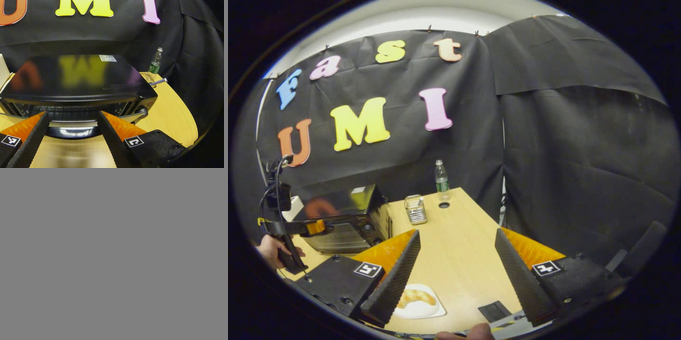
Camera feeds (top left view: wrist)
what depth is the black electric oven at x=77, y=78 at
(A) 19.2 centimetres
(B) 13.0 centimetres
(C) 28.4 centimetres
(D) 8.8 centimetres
(A) 19.2 centimetres
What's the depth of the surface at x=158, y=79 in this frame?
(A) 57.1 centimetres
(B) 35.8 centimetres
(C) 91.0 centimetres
(A) 57.1 centimetres
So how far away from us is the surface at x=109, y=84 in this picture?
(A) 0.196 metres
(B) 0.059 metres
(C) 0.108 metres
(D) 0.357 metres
(A) 0.196 metres
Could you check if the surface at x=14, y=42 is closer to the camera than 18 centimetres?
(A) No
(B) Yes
(A) No
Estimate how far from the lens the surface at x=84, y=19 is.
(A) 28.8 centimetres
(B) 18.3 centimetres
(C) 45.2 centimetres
(C) 45.2 centimetres
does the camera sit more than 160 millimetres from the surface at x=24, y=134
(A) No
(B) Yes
(A) No
